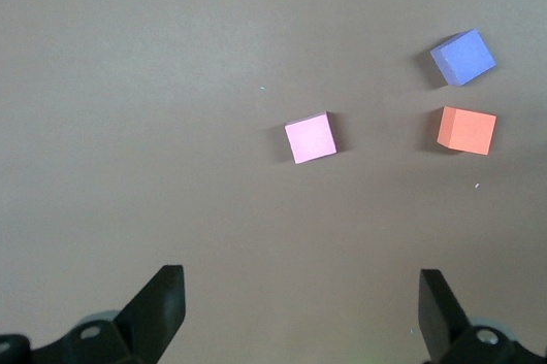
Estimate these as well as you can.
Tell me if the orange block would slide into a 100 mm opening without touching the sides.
yes
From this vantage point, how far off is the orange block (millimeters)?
The orange block sits about 590 mm away.
